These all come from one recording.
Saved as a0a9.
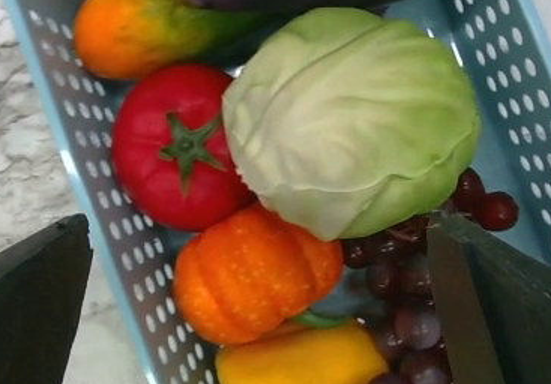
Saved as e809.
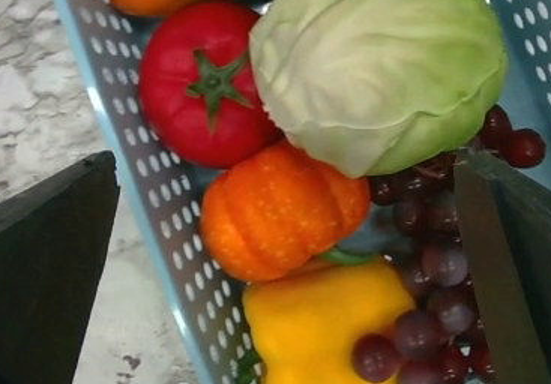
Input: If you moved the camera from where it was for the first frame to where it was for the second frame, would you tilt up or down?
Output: down
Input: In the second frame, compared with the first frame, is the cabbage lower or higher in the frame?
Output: higher
